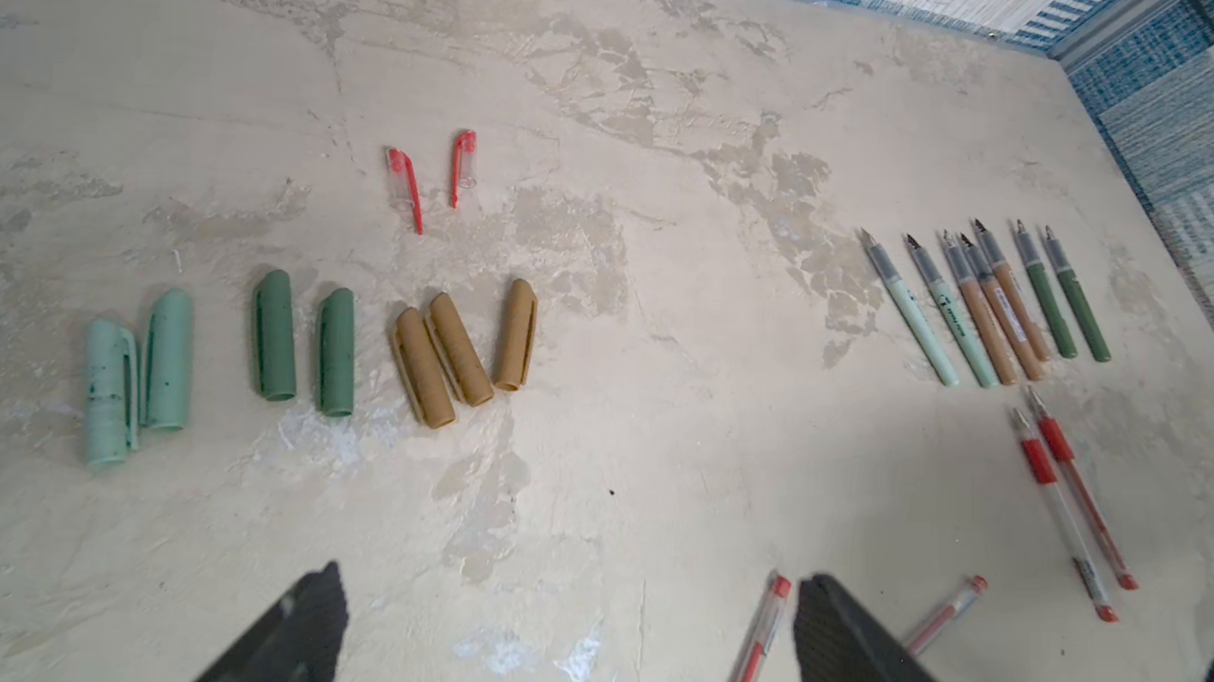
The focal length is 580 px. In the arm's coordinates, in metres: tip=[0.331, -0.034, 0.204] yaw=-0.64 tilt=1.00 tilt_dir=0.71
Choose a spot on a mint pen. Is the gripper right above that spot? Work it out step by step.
Mint pen: pixel (872, 248)
Where the gripper would land: (424, 616)
Offset right in the picture ≈ 0.316 m
Offset up in the picture ≈ 0.232 m
Picture right, in the arm's axes = (cos(yaw), sin(yaw)) = (cos(-0.64), sin(-0.64)) = (0.802, -0.597)
Picture up, in the arm's axes = (-sin(yaw), cos(yaw)) = (0.597, 0.802)
Move = offset right × picture right + offset up × picture up = 0.316 × (0.802, -0.597) + 0.232 × (0.597, 0.802) = (0.392, -0.003) m
Goal = tip + move = (0.331, -0.034) + (0.392, -0.003) = (0.723, -0.037) m
Distance to move = √(0.392² + (-0.003)²) = 0.392 m
Lined up (within 0.02 m)? 0.392 ≥ 0.02, so no
